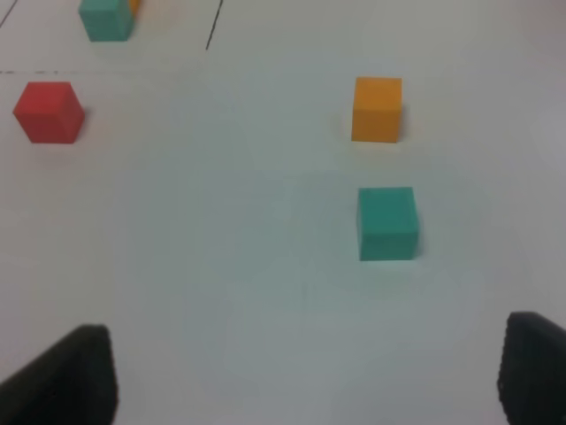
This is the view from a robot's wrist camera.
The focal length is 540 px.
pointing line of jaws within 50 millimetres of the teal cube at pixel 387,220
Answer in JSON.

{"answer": false}

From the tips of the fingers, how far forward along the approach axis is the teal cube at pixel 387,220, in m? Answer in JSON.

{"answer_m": 0.250}

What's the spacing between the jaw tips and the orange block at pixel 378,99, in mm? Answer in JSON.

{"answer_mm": 367}

